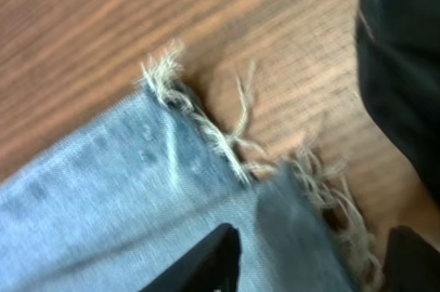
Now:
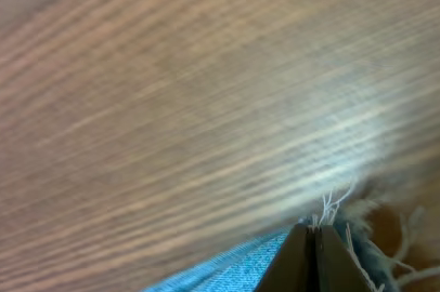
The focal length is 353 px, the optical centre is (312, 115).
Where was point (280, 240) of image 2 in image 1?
[113, 128]
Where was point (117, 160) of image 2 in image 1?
out of view
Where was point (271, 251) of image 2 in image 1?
[106, 142]
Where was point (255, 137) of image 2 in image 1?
[69, 4]
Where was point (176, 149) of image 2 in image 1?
out of view
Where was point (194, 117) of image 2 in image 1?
out of view
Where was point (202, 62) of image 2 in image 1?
out of view
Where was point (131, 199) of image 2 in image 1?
out of view
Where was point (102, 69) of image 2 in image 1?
out of view
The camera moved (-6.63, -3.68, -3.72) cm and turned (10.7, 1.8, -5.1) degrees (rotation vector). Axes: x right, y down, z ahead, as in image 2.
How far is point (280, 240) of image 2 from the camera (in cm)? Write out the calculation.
Same point in image 1: (113, 128)
Lens distortion: small
Without the rotation = (113, 128) rotated by (-10.7, -1.8, 5.1) degrees = (90, 177)
Disparity in x = 90 - 280 = -190 px
Pixels from centre = 90 - 312 = -222 px
Depth = (focal length × move right - pixels from centre × move ahead) / disparity = (353 × (-6.63) - (-222) × (-3.72)) / (-190) = (-2340.39 - 825.84) / (-190) = -3166.23 / (-190) = 16.7 cm
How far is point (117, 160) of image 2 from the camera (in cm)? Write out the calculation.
Same point in image 1: out of view, so can't triangulate
Estimated depth ≈ 19.3 cm
